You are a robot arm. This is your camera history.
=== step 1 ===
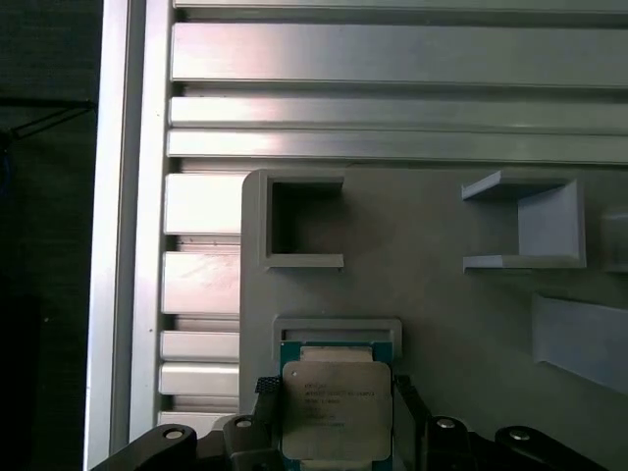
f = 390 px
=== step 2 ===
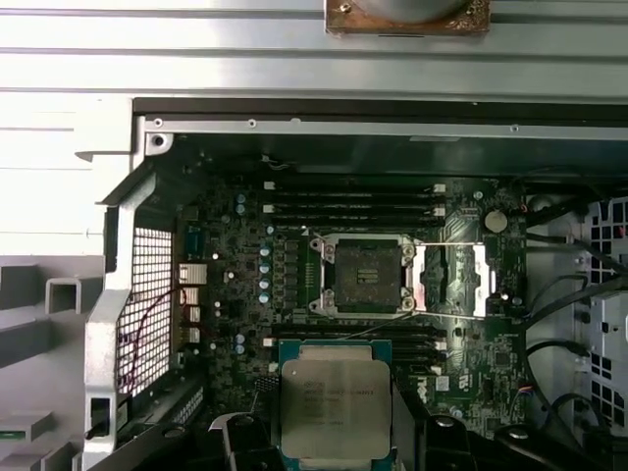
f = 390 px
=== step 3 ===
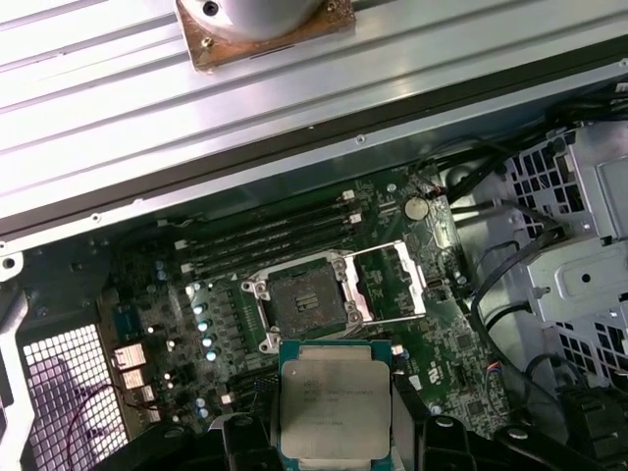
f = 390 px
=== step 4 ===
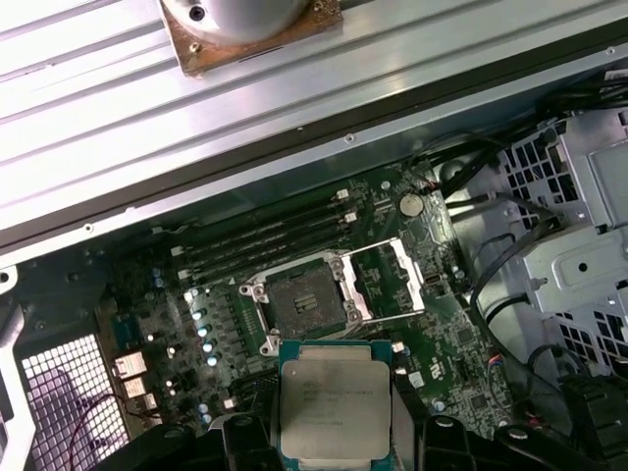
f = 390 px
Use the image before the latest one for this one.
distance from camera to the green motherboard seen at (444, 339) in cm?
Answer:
It's 33.8 centimeters away.
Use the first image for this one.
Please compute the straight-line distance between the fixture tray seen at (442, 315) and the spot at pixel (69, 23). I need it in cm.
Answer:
Straight line: 134.2 centimeters.
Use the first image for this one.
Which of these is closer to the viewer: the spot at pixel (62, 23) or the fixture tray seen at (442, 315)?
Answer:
Going with the fixture tray seen at (442, 315).
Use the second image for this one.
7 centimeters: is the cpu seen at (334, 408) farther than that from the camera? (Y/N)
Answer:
Y.
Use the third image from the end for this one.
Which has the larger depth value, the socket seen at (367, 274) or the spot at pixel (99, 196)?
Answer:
The socket seen at (367, 274) is the farther one.
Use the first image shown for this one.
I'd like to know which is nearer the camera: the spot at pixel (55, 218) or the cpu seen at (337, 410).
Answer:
The cpu seen at (337, 410) is nearer.
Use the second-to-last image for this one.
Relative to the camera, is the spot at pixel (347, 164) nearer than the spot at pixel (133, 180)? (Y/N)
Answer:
N.
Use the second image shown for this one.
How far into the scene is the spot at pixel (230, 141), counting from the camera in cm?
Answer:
The depth is 23.6 centimeters.
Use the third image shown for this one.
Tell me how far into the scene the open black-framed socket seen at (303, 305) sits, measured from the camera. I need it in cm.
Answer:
It's roughly 33.8 centimeters from the lens.
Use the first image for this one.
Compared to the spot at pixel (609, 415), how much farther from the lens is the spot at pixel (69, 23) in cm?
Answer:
Approximately 90.6 centimeters.
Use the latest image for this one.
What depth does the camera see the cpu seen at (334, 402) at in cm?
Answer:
Somewhere near 15.3 centimeters.
